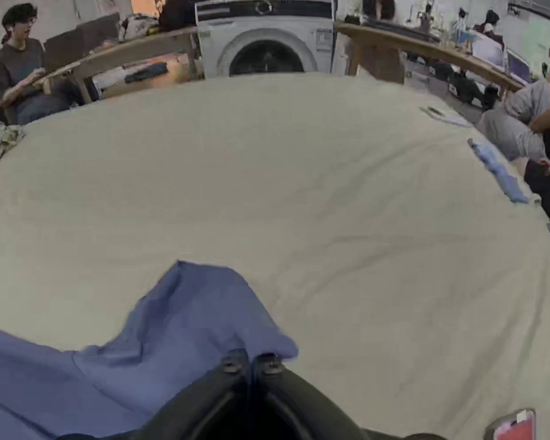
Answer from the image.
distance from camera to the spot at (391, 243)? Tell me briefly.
Somewhere near 26.6cm.
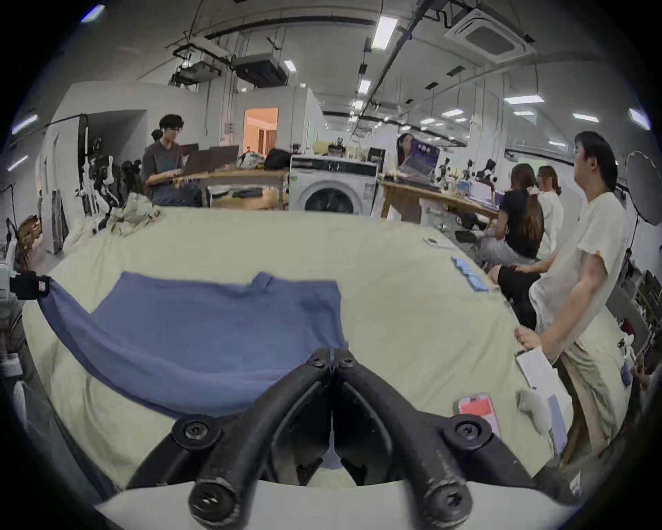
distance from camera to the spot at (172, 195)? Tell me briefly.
Somewhere near 121.4cm.
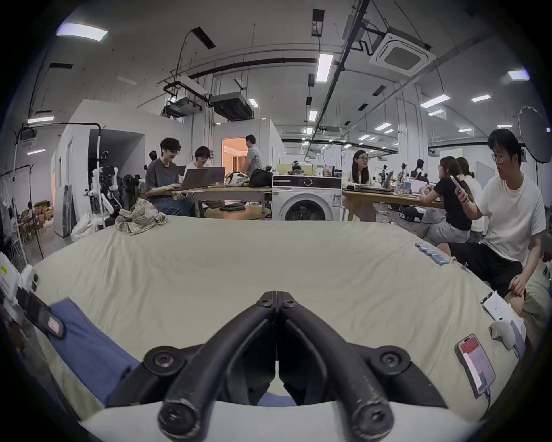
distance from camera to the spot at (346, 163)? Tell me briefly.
Somewhere near 712.4cm.
